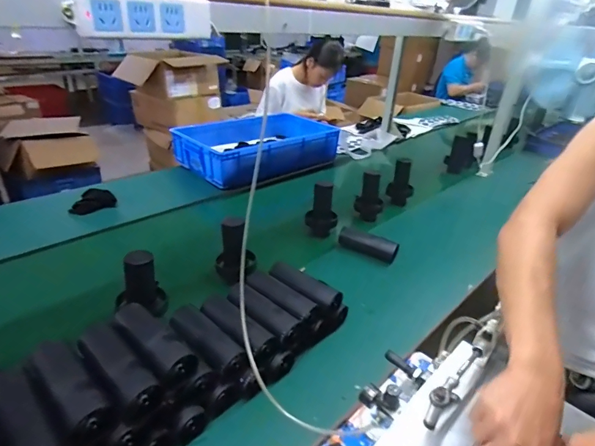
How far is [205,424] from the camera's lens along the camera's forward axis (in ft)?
1.935

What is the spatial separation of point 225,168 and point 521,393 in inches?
46.62

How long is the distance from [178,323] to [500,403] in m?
0.510

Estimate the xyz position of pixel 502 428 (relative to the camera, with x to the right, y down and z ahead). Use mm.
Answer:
(213, 213, 389)

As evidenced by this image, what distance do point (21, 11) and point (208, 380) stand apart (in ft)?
2.516

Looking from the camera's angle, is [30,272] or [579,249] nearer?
[579,249]

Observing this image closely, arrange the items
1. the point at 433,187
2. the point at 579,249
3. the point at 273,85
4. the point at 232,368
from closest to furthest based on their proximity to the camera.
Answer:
the point at 232,368 → the point at 579,249 → the point at 433,187 → the point at 273,85

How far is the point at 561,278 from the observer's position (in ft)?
2.404

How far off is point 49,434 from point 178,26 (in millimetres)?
530

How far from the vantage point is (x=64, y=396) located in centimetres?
47.3

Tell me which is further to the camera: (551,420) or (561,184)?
(561,184)

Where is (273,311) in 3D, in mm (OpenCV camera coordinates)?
(-44, 162, 687)

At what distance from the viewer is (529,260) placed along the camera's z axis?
19.70 inches

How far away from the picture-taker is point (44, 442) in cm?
42.6

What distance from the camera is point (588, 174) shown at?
1.817 ft

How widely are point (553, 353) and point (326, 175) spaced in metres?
1.374

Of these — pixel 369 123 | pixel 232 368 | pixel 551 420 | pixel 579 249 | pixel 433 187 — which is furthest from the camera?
pixel 369 123

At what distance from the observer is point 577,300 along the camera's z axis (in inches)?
28.21

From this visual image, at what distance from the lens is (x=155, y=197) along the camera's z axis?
1.337 m

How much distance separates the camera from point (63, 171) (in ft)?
7.868

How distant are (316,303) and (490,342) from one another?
1.046 ft

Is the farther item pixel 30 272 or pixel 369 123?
pixel 369 123

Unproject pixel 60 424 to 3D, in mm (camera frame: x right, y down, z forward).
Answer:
(-280, 237, 443)
